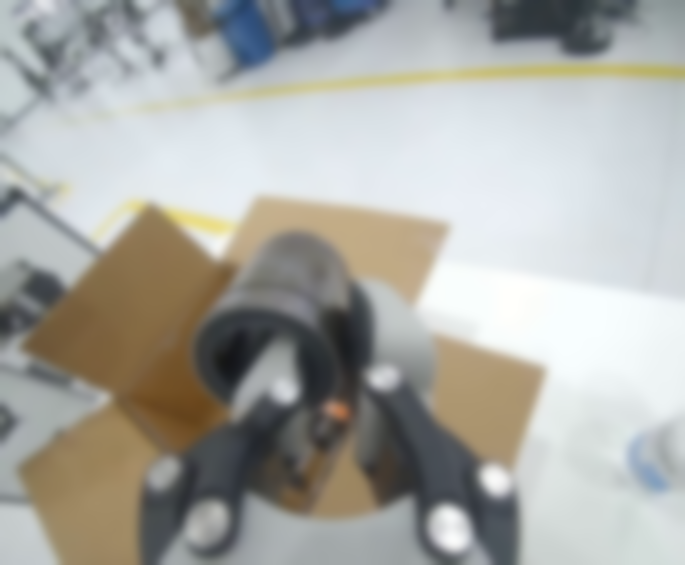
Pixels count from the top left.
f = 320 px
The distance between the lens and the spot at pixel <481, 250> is 1.27m.
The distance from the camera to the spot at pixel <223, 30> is 2.91m.
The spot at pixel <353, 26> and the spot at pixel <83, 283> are 3.65m apart.
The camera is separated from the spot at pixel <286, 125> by 2.29m.
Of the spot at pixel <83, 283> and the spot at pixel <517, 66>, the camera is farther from the spot at pixel <517, 66>.
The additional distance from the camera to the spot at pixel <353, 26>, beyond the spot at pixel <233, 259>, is 2.61m.
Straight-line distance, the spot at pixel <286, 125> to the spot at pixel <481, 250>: 1.70m.
